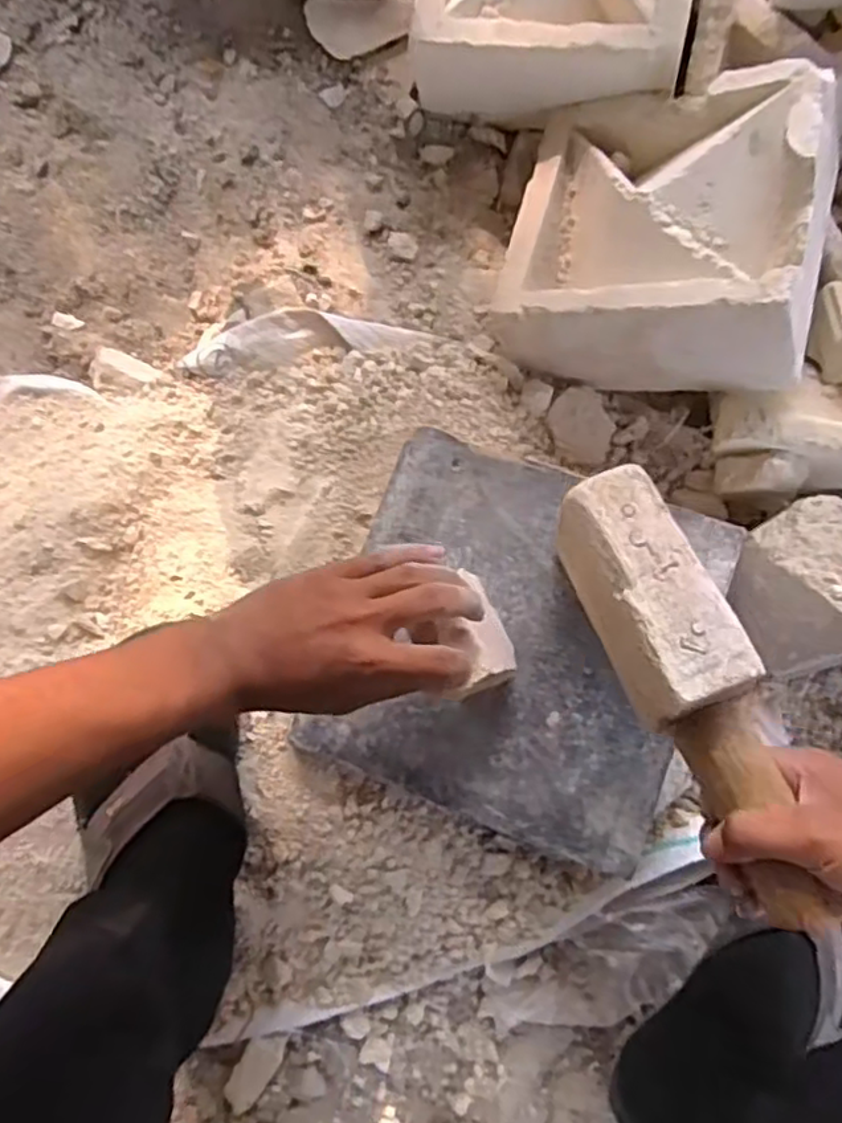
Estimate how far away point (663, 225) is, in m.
0.524
